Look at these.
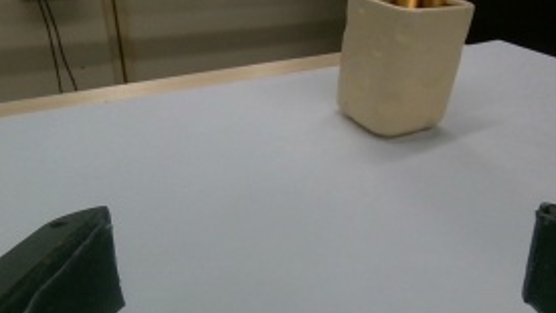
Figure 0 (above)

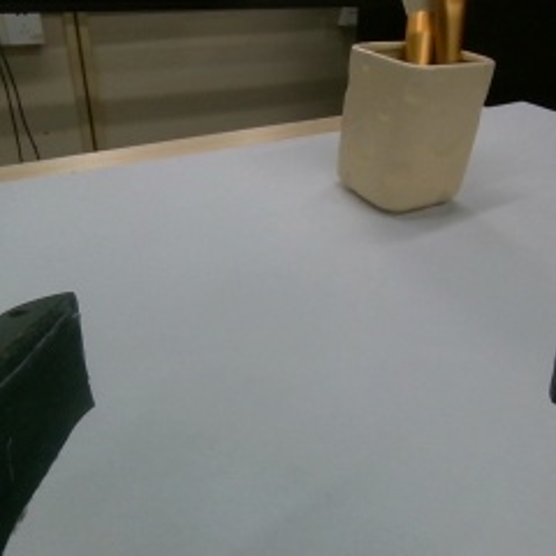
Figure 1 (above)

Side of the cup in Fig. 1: right.
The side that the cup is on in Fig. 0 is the right.
